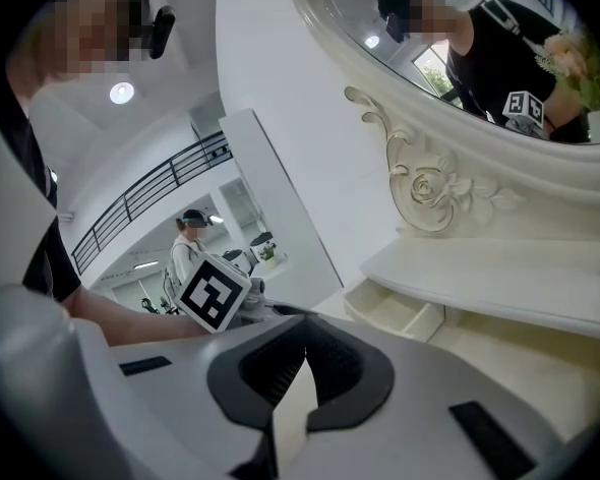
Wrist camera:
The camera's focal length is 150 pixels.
Question: From the viewpoint of this shot, is point [198, 148] under 200 inches away? (Y/N)
Answer: Y

Question: Judging by depth only, is point [326, 232] nearer to the viewer than the open drawer @ [399, 308]? (Y/N)
Answer: N

Question: Out of point [175, 207] and point [392, 199], which is closer in?
Answer: point [392, 199]

Question: Compute the depth of point [307, 202] in camera coordinates. Use inches.
Answer: 34.1 inches

Question: i need the depth for point [199, 135]
Use inches.
Answer: 115.2 inches

Question: the depth at point [331, 305] in inches?
Answer: 14.7 inches

